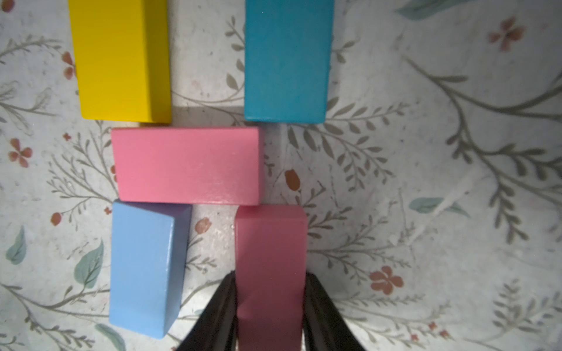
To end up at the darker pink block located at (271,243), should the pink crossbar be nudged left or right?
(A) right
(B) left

A

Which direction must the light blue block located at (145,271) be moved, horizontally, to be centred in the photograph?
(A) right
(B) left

A

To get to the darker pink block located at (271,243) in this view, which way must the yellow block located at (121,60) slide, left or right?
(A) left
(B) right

B

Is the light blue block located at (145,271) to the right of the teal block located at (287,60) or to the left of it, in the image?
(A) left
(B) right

A

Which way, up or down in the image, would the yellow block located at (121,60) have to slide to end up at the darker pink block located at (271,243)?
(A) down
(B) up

A

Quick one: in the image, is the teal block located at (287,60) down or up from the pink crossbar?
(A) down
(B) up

B

